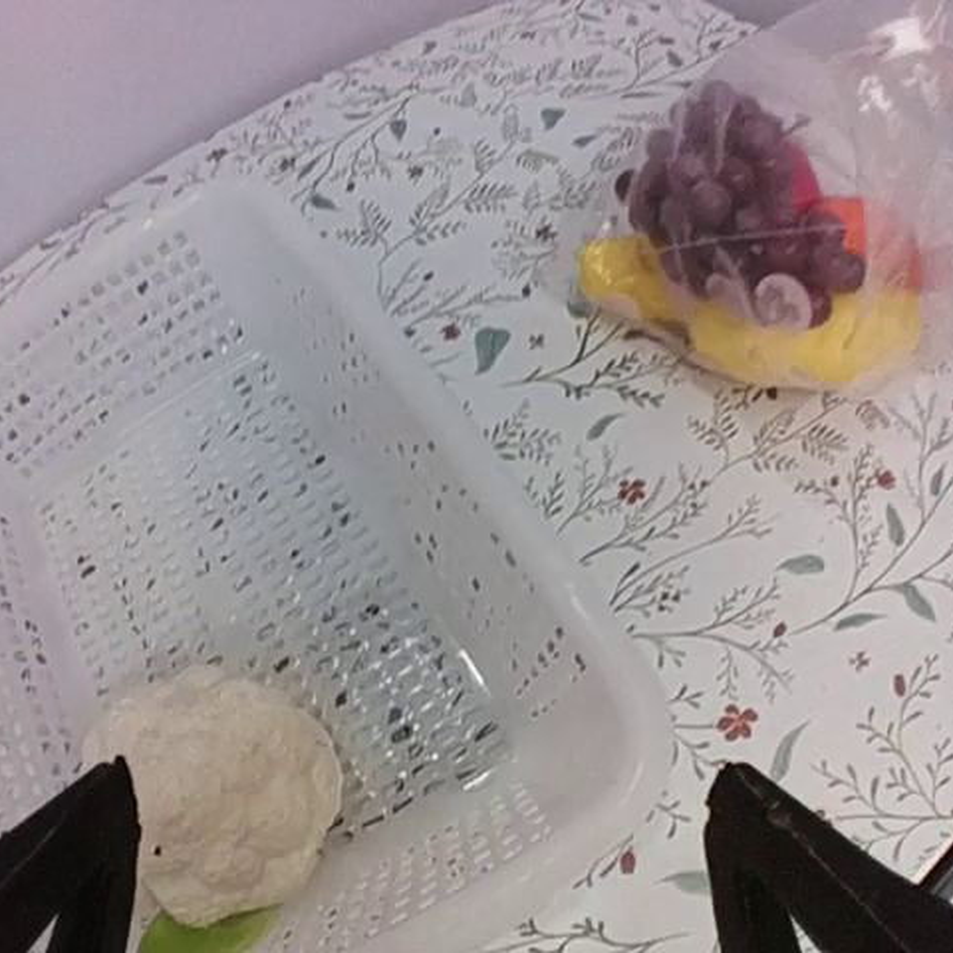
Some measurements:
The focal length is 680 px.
<question>Slicing the image top to bottom at a point between the dark grapes near [735, 201] and the cauliflower, would the dark grapes near [735, 201] be in the left or right half?</question>
<answer>right</answer>
<question>Which side of the dark grapes near [735, 201] is the inner side, facing the cauliflower, in the image, right or left?</question>
<answer>left</answer>
